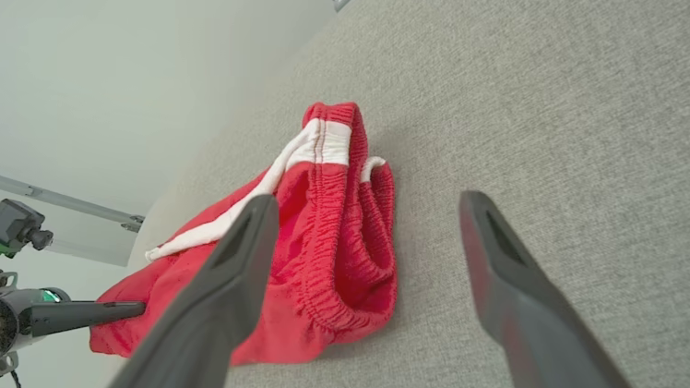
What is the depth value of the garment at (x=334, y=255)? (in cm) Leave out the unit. 21.1
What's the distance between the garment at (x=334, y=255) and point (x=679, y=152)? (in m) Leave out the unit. 0.140
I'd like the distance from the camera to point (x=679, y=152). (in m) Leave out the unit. 0.153
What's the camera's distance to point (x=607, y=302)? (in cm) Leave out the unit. 15.9
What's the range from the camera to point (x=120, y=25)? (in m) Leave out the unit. 0.778
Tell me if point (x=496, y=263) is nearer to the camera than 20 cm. Yes.
